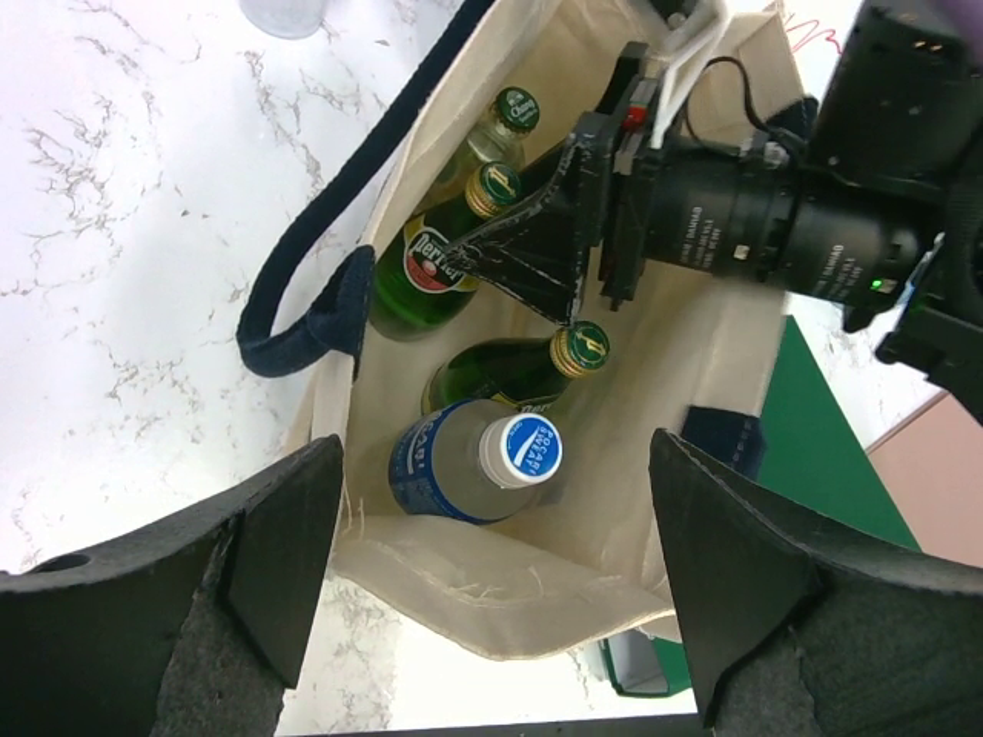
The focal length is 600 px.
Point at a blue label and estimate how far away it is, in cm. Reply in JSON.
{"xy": [533, 441], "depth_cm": 25.1}
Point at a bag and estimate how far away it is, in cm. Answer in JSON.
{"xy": [550, 579], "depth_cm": 22.4}
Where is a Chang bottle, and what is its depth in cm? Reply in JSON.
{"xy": [510, 118], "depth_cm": 33.7}
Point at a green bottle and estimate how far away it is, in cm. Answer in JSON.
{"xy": [421, 290], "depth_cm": 36.7}
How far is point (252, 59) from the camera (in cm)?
46.2
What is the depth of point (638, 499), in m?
0.25
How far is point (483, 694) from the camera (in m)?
0.42
